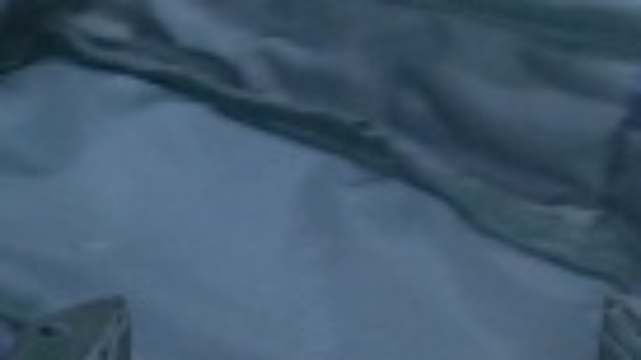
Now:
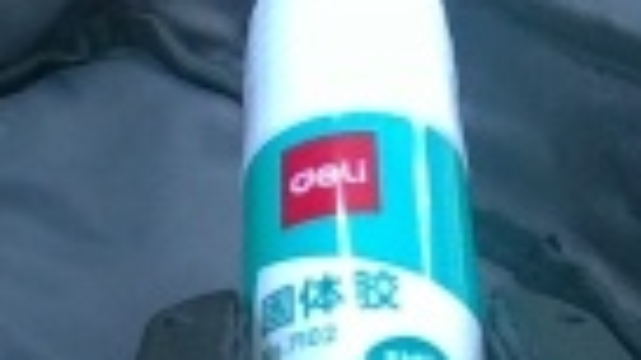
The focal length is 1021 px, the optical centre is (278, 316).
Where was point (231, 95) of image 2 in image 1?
[129, 71]
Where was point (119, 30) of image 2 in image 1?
[43, 43]
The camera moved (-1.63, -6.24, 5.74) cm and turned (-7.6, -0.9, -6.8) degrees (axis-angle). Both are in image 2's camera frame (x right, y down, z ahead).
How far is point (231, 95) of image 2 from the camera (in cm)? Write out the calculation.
Match in image 1: (129, 71)
Lens distortion: small
With the camera's turn undone = (129, 71) rotated by (7.6, 0.9, 6.8) degrees = (179, -93)
Shift in y = -93 - 95 = -188 px
Pixels from centre = -93 - 316 = -409 px
Depth = (focal length × move down - pixels from centre × move ahead) / shift = (1021 × (-6.24) - (-409) × 5.74) / (-188) = (-6371.04 - (-2347.66)) / (-188) = -4023.38 / (-188) = 21.4 cm
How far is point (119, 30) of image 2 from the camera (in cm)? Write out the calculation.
Match in image 1: (43, 43)
Lens distortion: small
With the camera's turn undone = (43, 43) rotated by (7.6, 0.9, 6.8) degrees = (93, -134)
Shift in y = -134 - 30 = -164 px
Pixels from centre = -134 - 316 = -450 px
Depth = (focal length × move down - pixels from centre × move ahead) / shift = (1021 × (-6.24) - (-450) × 5.74) / (-164) = (-6371.04 - (-2583)) / (-164) = -3788.04 / (-164) = 23.1 cm
